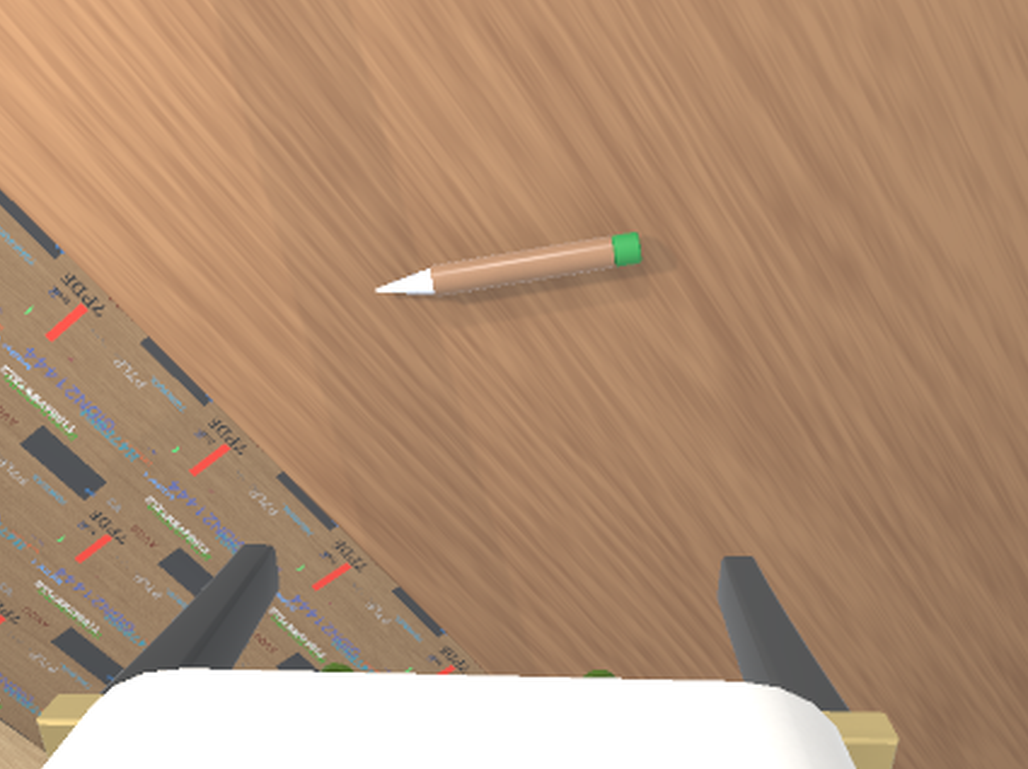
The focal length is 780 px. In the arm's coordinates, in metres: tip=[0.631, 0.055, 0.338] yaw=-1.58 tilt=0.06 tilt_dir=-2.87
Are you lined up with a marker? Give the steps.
Marker: pixel (523, 267)
Where the gripper would land: (527, 261)
Gap right in the image ≈ -0.002 m
Gap up in the image ≈ -0.003 m
Image right, in the arm's axes = (cos(yaw), sin(yaw)) = (cos(-1.58), sin(-1.58)) = (-0.009, -1.000)
Image up, in the arm's axes = (-sin(yaw), cos(yaw)) = (1.000, -0.009)
Move = gap right × image right + gap up × image up = -0.002 × (-0.009, -1.000) + (-0.003) × (1.000, -0.009) = (-0.003, 0.002) m
New position = tip + move = (0.631, 0.055) + (-0.003, 0.002) = (0.628, 0.057) m
Distance to move = √((-0.003)² + 0.002²) = 0.004 m
Lined up (within 0.02 m)? 0.004 < 0.02, so yes
